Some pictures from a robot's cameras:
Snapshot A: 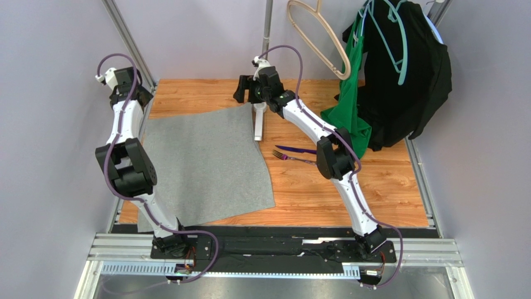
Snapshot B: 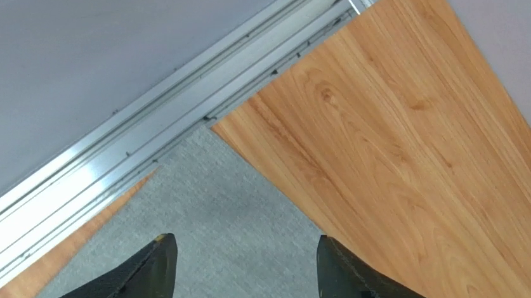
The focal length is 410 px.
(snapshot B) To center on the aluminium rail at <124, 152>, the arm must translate left.
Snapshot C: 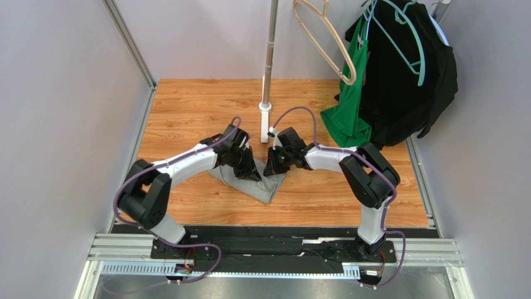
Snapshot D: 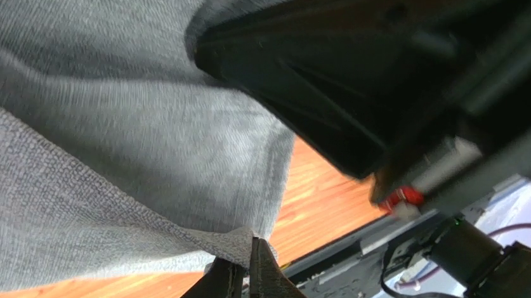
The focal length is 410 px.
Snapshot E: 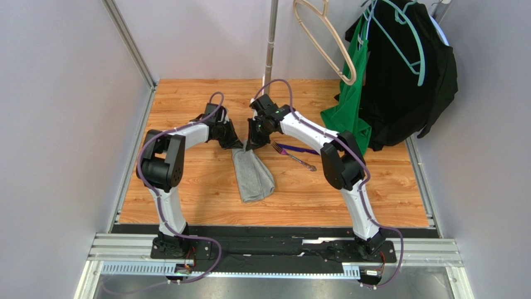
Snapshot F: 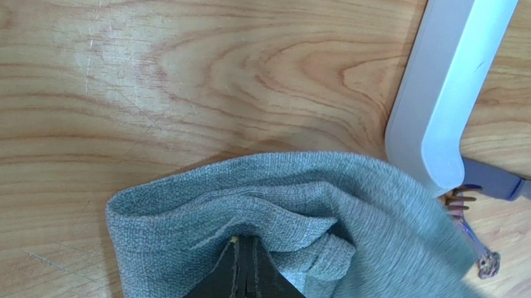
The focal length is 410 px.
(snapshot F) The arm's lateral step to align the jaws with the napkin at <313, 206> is 2.3 cm right.
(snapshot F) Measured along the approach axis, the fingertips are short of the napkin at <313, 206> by 0.9 cm.
